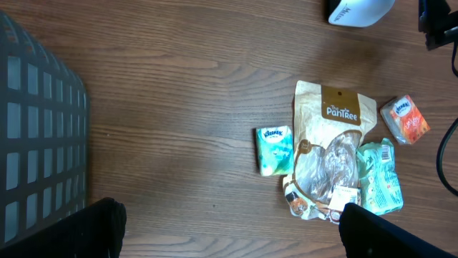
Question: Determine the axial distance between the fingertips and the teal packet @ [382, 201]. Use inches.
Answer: Approximately 8.8 in.

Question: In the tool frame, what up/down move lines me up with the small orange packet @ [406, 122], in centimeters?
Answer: Shift 9.4 cm down.

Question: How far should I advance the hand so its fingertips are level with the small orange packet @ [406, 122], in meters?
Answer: Roughly 0.295 m.

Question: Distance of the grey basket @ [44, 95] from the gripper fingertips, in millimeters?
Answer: Estimated at 204 mm.

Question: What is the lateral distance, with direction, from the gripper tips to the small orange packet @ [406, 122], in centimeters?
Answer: Something like 30.6 cm right.

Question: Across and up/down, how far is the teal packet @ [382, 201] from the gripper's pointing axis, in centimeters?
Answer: It's 25.5 cm right and 20.5 cm down.

